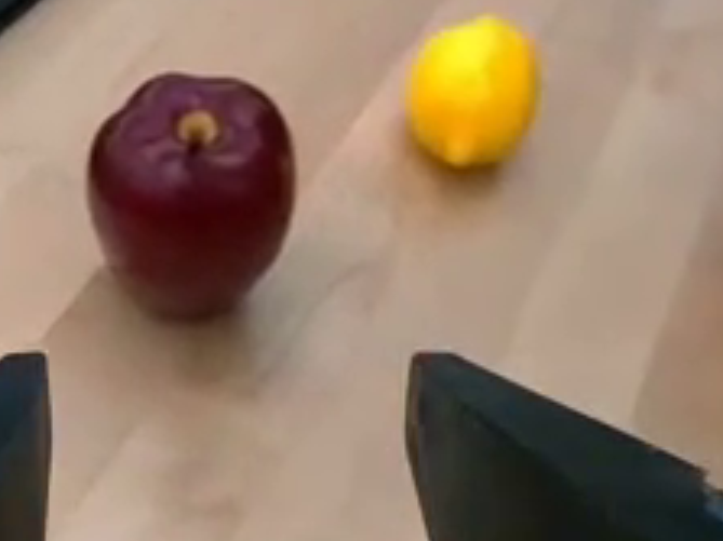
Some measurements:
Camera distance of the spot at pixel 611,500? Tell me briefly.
The camera is separated from the spot at pixel 611,500 by 7.8 cm.
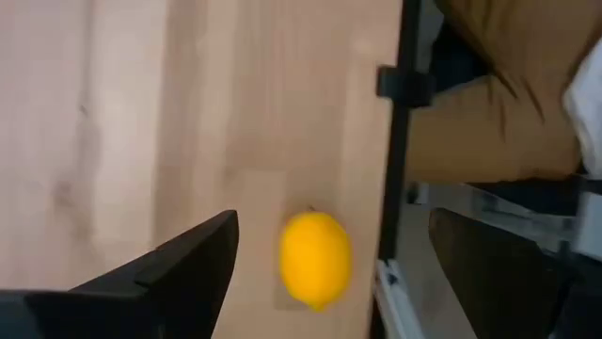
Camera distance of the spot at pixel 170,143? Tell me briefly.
The camera is separated from the spot at pixel 170,143 by 21.2 cm.
